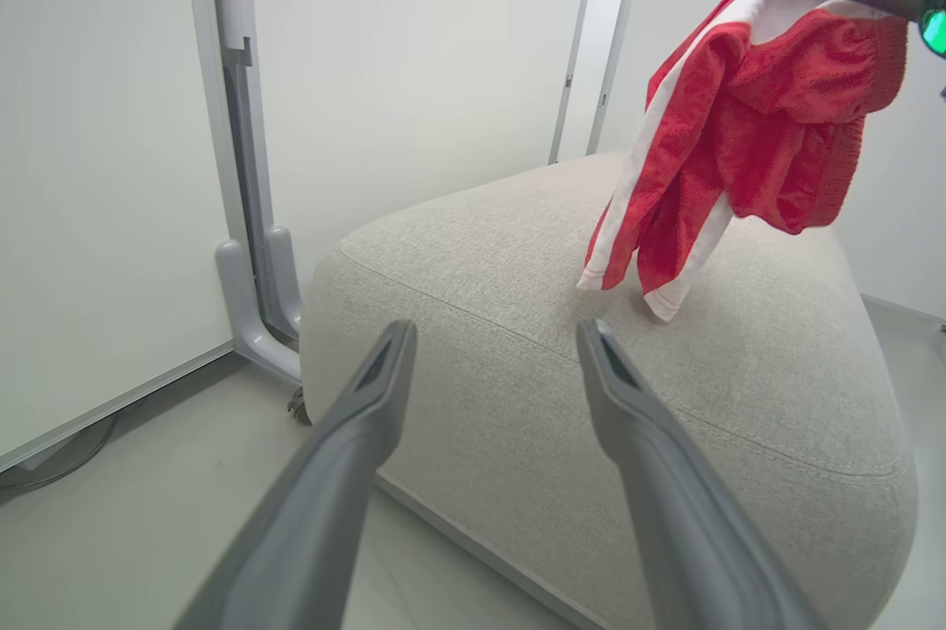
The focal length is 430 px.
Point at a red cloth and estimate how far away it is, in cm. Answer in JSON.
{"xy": [744, 150], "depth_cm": 26.0}
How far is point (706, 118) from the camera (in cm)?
24.5
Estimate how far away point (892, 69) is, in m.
0.208
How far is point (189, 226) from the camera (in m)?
0.543
